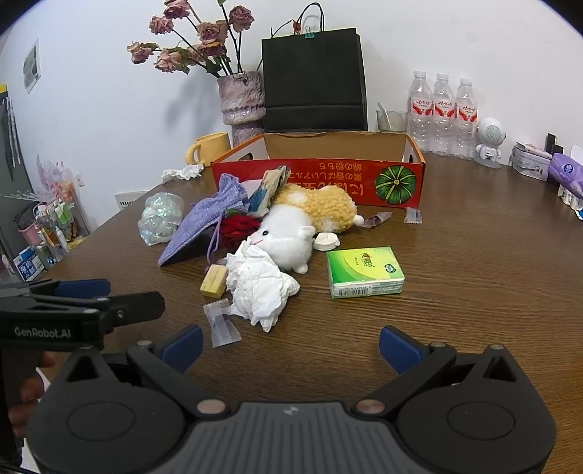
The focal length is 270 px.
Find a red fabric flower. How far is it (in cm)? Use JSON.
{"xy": [237, 228], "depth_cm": 28.5}
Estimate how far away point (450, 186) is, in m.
0.43
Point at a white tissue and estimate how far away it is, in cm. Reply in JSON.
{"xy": [259, 288], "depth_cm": 22.7}
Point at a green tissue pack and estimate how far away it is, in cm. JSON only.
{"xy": [357, 272], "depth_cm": 23.8}
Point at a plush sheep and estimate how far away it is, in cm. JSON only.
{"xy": [331, 209], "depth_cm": 30.0}
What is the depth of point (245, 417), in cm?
5.1
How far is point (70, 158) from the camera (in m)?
1.16
